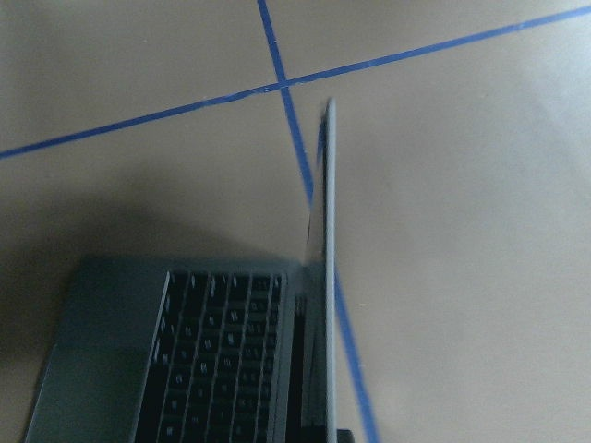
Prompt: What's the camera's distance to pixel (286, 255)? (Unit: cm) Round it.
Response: 38 cm

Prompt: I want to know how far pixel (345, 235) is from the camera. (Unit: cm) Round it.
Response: 39 cm

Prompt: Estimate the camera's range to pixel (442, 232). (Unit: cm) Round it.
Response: 38 cm

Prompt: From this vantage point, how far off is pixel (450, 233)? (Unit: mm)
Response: 376 mm

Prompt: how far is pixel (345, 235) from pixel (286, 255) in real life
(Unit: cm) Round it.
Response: 6 cm

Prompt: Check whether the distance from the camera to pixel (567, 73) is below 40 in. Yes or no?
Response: yes

